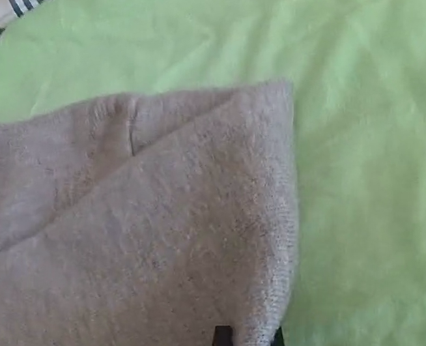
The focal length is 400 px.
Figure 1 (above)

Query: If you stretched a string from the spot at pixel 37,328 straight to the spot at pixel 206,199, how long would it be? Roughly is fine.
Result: 93 mm
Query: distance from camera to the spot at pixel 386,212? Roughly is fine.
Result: 130 mm
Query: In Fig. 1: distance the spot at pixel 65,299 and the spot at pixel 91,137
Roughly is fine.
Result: 82 mm
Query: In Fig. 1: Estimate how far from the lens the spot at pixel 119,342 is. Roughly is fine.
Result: 134 mm
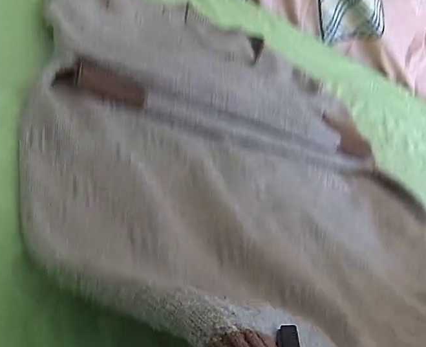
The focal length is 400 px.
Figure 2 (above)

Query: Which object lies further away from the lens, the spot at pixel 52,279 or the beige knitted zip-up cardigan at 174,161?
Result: the beige knitted zip-up cardigan at 174,161
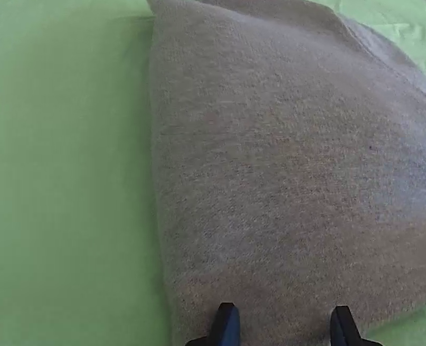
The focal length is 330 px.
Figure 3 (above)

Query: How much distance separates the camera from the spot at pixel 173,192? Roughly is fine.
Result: 144 mm
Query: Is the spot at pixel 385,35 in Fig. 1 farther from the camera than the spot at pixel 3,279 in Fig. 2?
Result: no
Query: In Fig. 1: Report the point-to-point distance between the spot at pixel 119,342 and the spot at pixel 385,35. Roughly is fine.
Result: 176 mm
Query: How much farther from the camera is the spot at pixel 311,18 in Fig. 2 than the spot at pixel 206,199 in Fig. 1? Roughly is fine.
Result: 622 mm
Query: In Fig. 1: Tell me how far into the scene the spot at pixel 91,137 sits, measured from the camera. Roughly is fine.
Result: 197 mm
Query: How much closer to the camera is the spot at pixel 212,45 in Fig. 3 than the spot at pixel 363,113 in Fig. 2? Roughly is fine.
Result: 533 mm
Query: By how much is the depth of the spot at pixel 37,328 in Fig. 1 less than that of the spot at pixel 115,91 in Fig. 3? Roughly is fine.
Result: 84 mm
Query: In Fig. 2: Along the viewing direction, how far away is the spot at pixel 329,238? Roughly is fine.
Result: 358 mm
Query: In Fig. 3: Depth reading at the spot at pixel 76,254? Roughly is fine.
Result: 150 mm
